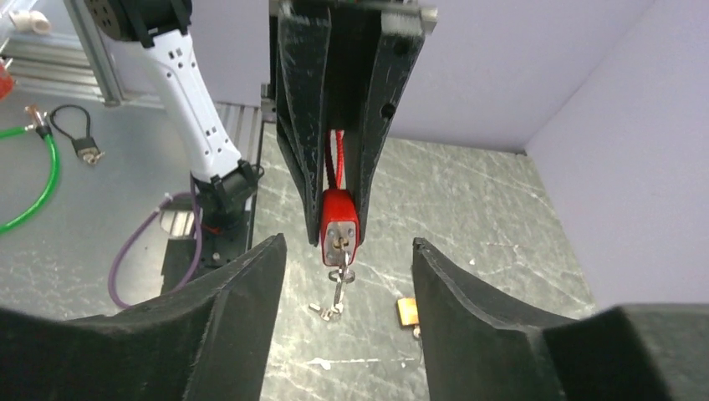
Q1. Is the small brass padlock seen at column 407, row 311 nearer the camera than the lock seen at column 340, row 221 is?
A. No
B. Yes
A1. A

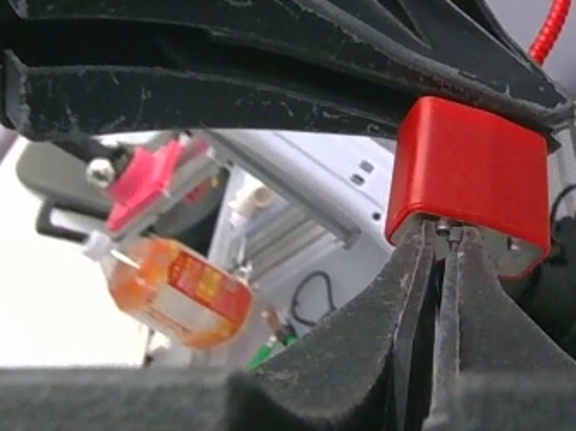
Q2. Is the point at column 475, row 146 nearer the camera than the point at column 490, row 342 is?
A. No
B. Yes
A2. A

